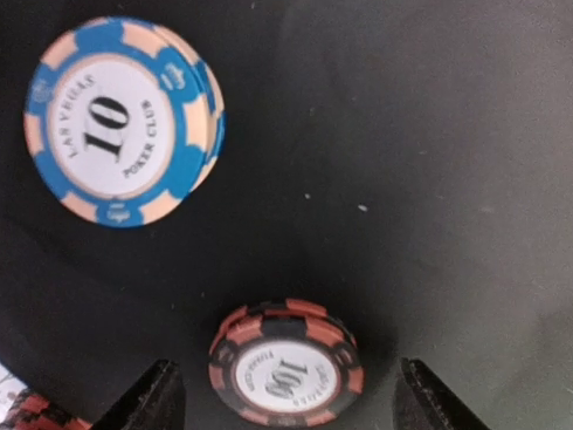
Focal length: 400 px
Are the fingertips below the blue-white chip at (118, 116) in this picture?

yes

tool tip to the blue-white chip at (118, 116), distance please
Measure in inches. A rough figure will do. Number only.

3

